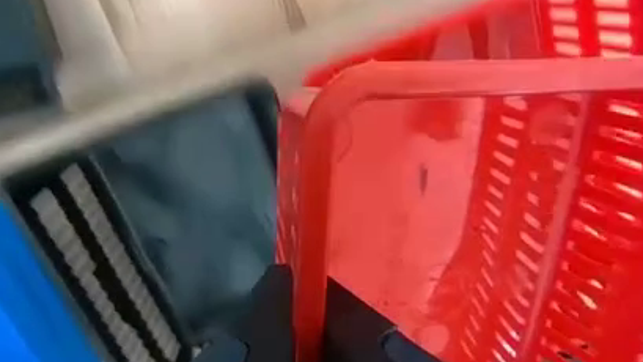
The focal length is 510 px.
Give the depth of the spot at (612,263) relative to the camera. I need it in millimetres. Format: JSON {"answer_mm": 176}
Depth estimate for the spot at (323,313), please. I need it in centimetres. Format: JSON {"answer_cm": 8.0}
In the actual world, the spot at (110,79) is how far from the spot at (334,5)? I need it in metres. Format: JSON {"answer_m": 0.122}
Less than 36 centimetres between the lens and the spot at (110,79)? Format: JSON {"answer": true}
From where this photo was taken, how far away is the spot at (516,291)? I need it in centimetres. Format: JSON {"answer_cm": 19.7}
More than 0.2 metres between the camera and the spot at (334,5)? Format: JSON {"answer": true}
